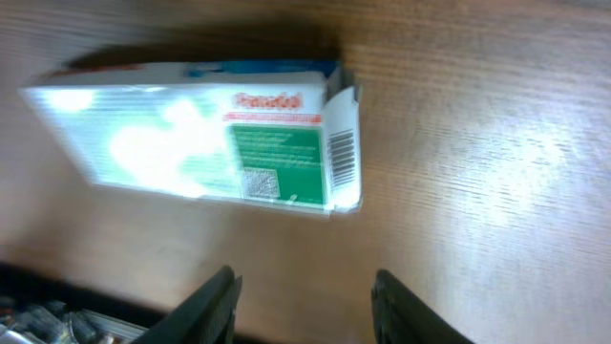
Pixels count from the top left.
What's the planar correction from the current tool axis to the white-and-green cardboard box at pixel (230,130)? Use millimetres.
Left: 23 millimetres; up: 42 millimetres.
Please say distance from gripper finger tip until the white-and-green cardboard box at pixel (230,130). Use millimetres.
53 millimetres.
